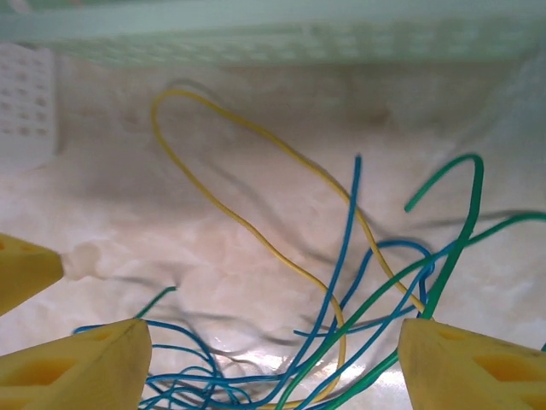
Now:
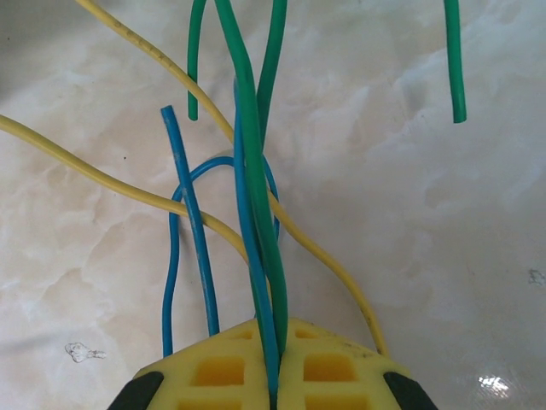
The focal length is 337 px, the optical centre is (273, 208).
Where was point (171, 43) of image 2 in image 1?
[393, 202]
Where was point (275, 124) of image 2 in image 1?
[455, 284]
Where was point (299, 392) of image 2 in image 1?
on the gripper
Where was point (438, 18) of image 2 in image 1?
out of view
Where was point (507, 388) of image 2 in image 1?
out of view
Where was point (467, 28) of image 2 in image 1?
out of view
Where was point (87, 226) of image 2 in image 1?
[302, 303]
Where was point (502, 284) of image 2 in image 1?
out of view
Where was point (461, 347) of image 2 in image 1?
out of view
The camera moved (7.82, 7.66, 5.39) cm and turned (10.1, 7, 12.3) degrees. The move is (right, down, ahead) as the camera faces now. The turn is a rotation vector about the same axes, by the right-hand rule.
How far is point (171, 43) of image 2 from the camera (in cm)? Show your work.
Match in image 1: (393, 202)
Lens distortion: small
With the camera's turn undone = (393, 202) rotated by (-10.1, -7, -12.3) degrees = (351, 240)
Disparity in y = 240 − 43 = 197 px
Pixels from centre = 240 − 208 = 32 px
Depth = (focal length × move down − pixels from centre × move ahead) / disparity = (337 × 7.66 − 32 × 5.39) / 197 = (2581.42 − 172.48) / 197 = 2408.94 / 197 = 12.2 cm
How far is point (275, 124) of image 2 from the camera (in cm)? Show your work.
Match in image 1: (455, 284)
Lens distortion: small
With the camera's turn undone = (455, 284) rotated by (-10.1, -7, -12.3) degrees = (430, 306)
Disparity in y = 306 − 124 = 182 px
Pixels from centre = 306 − 208 = 98 px
Depth = (focal length × move down − pixels from centre × move ahead) / disparity = (337 × 7.66 − 98 × 5.39) / 182 = (2581.42 − 528.22) / 182 = 2053.2 / 182 = 11.3 cm
